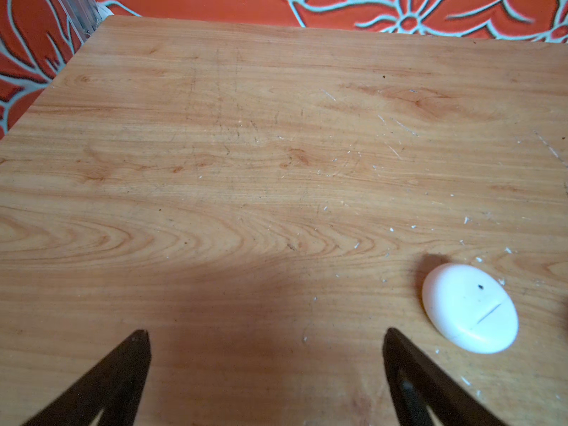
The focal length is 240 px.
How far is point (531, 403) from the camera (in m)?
0.14
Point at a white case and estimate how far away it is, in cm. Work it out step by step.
Location: (469, 308)
Endpoints: (443, 335), (497, 281)
Span in pixels = √((497 − 443)² + (335 − 281)²) = 76 px
True span ≈ 4.7 cm
Distance = focal length × true span ÷ span in pixels = 240 × 4.7 ÷ 76 = 14.8 cm
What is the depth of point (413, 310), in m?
0.16
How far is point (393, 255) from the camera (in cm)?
18.0
